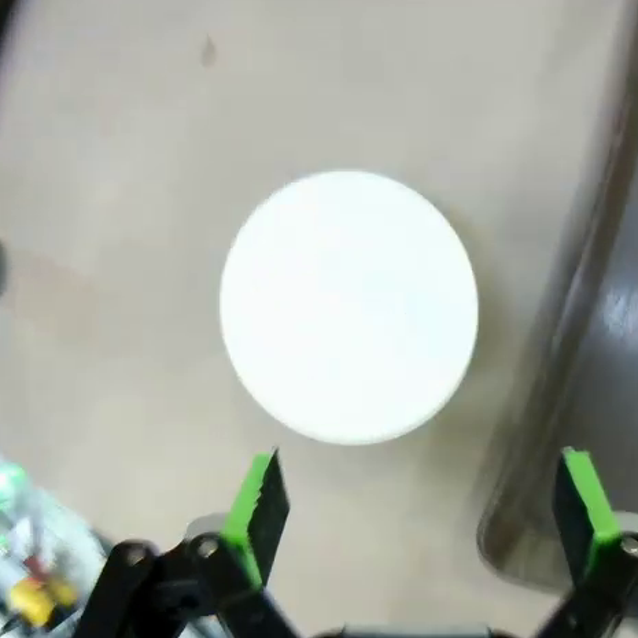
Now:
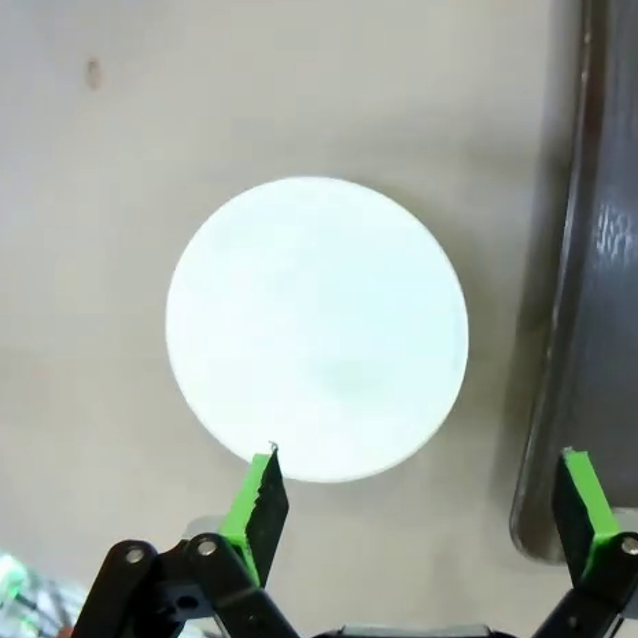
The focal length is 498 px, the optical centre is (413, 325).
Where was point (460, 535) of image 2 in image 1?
[430, 537]
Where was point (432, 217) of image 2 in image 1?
[468, 240]
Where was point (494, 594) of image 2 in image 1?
[449, 605]
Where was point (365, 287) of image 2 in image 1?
[396, 278]
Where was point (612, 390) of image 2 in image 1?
[596, 429]
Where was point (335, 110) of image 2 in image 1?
[406, 134]
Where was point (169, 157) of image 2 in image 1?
[259, 141]
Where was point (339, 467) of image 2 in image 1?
[337, 429]
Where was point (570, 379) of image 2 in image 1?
[559, 410]
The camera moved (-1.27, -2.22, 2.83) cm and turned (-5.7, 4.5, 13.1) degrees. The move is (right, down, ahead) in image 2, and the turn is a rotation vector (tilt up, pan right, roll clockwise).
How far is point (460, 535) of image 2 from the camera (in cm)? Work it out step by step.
In image 1: (430, 537)
Lens distortion: too large to triangulate
Depth ~ 25.2 cm
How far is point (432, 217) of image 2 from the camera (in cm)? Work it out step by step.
In image 1: (468, 240)
Lens distortion: small
Without the rotation = (468, 240) rotated by (5.7, -4.5, -13.1) degrees = (403, 183)
Disparity in y = 183 - 217 = -34 px
Pixels from centre = 183 - 325 = -142 px
Depth = (focal length * move down - pixels from centre * move ahead) / disparity = (498 * (-2.22) - (-142) * 2.83) / (-34) = (-1105.56 - (-401.86)) / (-34) = -703.7 / (-34) = 20.7 cm
